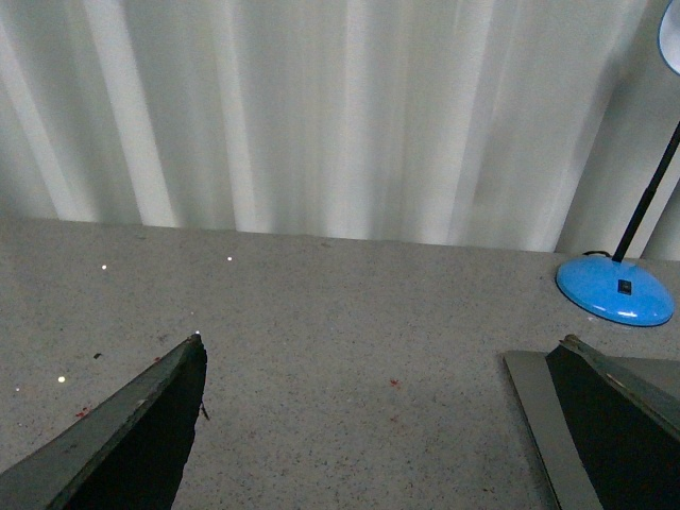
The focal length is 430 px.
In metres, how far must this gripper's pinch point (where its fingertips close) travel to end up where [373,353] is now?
0.35

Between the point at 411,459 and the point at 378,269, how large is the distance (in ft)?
0.93

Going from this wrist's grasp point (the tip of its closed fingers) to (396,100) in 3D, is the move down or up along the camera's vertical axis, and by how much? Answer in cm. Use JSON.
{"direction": "up", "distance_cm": 23.1}

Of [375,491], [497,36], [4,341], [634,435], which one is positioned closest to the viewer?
[634,435]

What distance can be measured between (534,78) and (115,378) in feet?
1.91

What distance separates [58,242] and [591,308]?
0.73 meters

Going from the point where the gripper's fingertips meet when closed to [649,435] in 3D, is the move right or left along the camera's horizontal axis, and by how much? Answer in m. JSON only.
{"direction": "right", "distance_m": 0.044}

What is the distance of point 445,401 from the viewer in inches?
15.49

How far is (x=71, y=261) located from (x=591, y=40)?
0.71m

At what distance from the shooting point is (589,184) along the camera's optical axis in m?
0.60

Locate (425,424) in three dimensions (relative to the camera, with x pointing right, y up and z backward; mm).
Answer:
(75, -143, -370)

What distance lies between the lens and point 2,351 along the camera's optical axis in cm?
42.3

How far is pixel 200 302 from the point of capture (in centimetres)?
50.4

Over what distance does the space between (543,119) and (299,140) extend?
32.7cm

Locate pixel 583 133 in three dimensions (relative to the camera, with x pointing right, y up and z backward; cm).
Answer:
(31.6, 16.6, -54.5)

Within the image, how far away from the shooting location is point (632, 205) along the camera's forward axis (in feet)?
1.92

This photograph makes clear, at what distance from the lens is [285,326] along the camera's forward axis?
473 millimetres

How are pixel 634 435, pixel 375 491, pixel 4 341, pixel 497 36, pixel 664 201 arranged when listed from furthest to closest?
pixel 664 201 > pixel 497 36 > pixel 4 341 > pixel 375 491 > pixel 634 435

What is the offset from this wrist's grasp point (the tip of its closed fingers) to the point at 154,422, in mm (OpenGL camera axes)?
(-42, -7, 27)

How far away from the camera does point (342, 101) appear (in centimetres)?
54.0

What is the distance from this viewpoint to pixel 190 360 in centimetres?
8.7

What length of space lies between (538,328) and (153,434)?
493mm

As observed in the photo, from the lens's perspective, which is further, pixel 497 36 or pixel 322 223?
pixel 322 223

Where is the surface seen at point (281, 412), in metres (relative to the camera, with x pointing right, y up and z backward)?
(-0.052, -0.134, -0.375)

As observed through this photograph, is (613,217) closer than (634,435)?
No

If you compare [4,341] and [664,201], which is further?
[664,201]

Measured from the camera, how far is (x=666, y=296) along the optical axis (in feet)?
1.73
